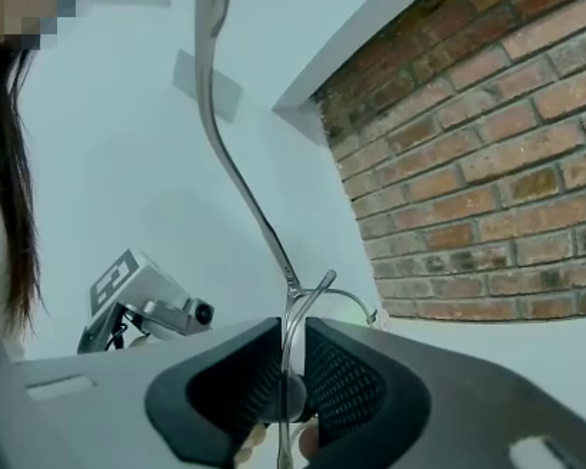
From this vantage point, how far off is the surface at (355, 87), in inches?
Estimated at 18.5 in.

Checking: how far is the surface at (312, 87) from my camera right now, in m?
It's roughly 0.483 m from the lens.

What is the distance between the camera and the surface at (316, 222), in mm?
I'd say 557 mm.

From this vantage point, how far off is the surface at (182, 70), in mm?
Close to 470 mm.

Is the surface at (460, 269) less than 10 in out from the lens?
No.

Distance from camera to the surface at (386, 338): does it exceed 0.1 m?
No.

